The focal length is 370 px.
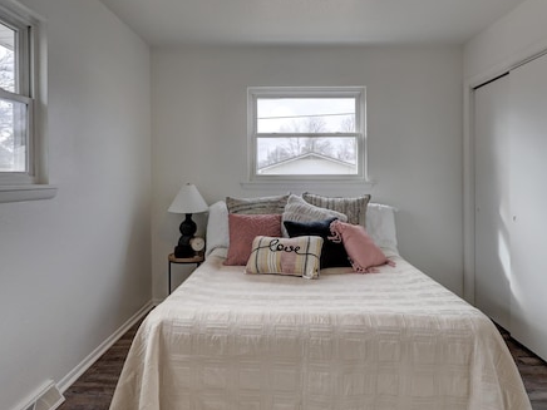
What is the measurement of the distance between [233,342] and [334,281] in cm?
87

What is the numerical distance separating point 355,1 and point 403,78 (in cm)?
113

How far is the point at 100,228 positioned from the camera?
8.43 ft

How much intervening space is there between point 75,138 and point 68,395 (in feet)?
4.75

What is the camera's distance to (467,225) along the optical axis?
3.32 metres

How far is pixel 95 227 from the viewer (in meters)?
2.49

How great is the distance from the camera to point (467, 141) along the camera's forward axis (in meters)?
3.25

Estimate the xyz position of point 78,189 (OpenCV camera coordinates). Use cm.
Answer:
(-118, -10, 227)

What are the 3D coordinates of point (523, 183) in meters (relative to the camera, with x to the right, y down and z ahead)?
(1.74, -0.15, 2.56)

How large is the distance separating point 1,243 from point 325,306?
1497 mm

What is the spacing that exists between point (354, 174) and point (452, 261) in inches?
46.7

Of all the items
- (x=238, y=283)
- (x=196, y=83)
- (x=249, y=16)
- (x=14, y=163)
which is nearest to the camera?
(x=14, y=163)

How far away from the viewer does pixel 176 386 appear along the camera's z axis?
5.33 feet

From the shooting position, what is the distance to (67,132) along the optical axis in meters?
2.15

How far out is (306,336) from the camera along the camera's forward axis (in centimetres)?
160

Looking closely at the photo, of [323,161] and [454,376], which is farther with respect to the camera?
[323,161]

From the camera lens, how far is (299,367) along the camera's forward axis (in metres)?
1.58

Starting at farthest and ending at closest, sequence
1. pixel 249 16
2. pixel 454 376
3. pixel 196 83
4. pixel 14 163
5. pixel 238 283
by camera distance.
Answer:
1. pixel 196 83
2. pixel 249 16
3. pixel 238 283
4. pixel 14 163
5. pixel 454 376

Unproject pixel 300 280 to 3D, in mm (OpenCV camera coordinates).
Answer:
(166, 453, 2300)

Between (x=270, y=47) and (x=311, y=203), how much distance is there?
148cm

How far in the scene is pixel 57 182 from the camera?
6.78 ft

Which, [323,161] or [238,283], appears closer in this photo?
[238,283]

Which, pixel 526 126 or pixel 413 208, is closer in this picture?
pixel 526 126
